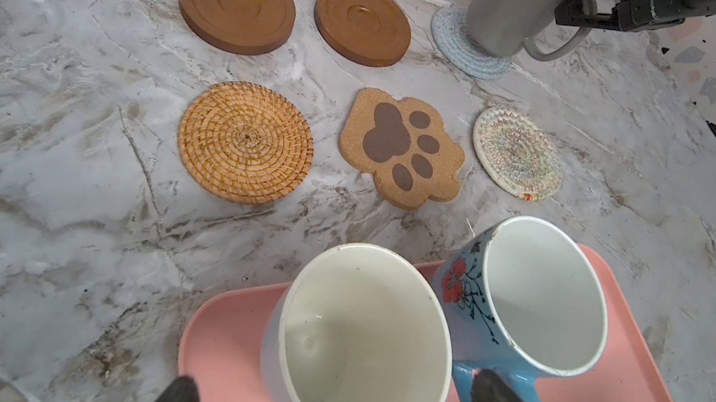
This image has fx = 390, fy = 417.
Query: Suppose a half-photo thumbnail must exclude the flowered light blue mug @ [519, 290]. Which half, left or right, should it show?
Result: left
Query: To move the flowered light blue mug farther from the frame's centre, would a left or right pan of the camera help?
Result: left
